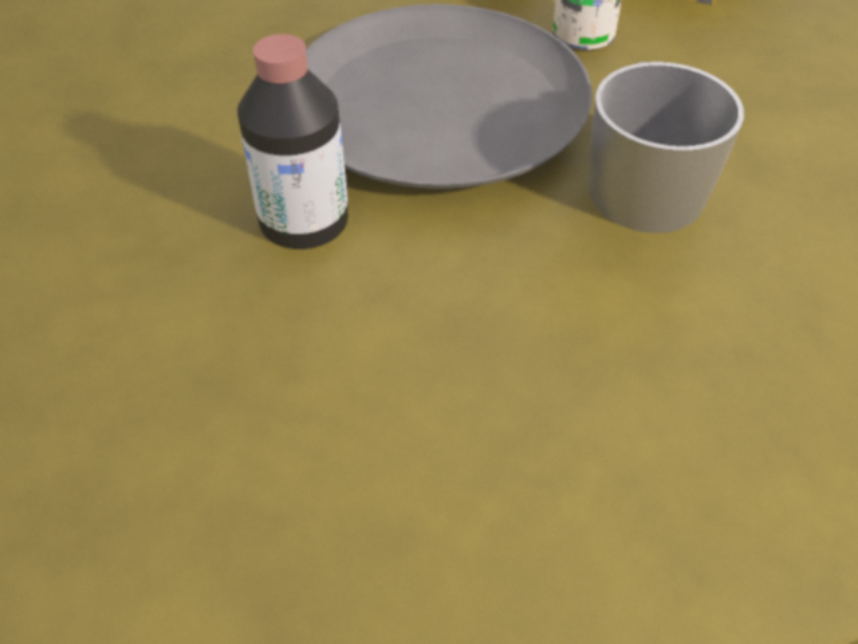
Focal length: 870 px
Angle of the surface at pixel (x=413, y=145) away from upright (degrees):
90
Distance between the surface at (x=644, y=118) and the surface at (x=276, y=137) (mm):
268
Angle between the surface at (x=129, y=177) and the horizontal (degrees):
0
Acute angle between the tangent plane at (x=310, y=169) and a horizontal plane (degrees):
90
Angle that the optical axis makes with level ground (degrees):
50
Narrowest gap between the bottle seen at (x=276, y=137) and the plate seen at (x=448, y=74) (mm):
9
